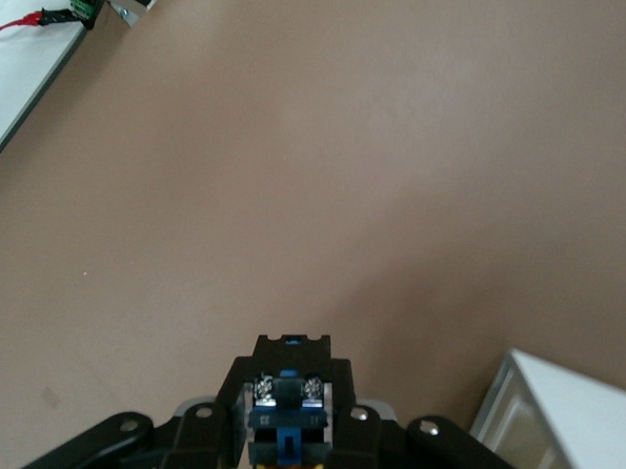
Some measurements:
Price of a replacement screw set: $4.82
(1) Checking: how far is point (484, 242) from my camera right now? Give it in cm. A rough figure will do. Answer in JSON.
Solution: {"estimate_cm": 43}
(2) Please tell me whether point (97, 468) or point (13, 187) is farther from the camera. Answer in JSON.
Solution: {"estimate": "point (13, 187)"}
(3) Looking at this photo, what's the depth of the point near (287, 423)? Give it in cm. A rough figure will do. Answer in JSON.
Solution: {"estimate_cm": 13}
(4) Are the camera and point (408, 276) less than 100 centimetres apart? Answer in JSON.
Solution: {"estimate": true}
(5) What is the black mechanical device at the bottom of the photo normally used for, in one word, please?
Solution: Gripping
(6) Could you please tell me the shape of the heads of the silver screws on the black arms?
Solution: Round
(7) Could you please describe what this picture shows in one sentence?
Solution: A black robotic gripper with blue parts and metal screws is seen at the bottom edge, above a plain brownish surface, with a white-topped object at the lower right and a pale panel with a red wire at the upper left.
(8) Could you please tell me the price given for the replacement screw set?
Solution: $4.82
